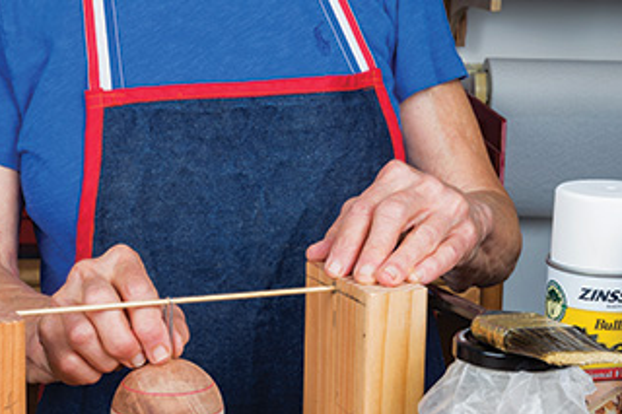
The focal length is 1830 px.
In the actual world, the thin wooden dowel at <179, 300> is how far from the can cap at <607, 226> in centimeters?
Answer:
24.7cm.
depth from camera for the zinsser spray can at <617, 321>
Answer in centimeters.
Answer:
103.6cm.
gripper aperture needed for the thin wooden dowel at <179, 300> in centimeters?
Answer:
0.3cm.
